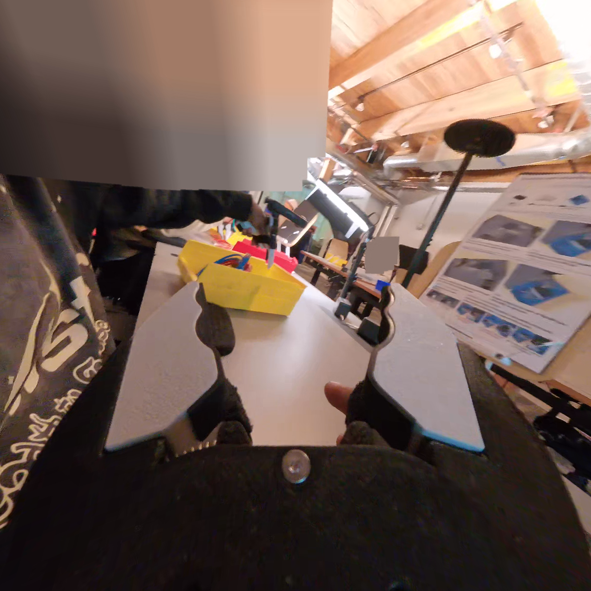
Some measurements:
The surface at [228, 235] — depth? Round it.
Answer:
Approx. 150 cm
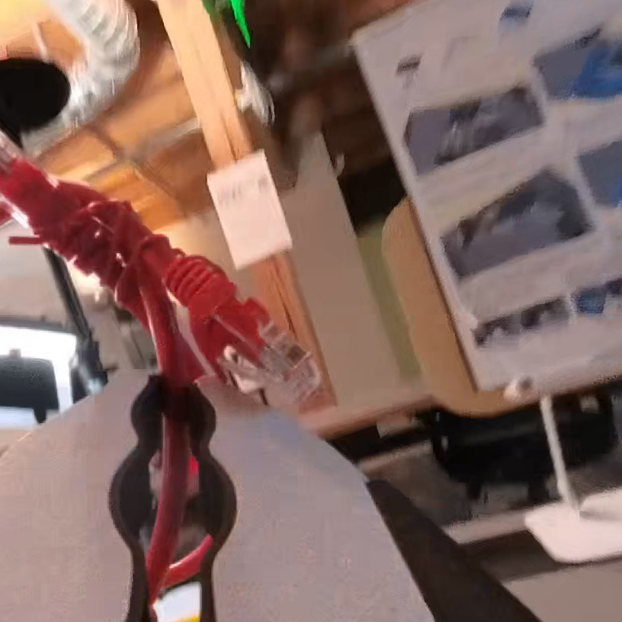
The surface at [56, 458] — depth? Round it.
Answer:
Approx. 9 cm
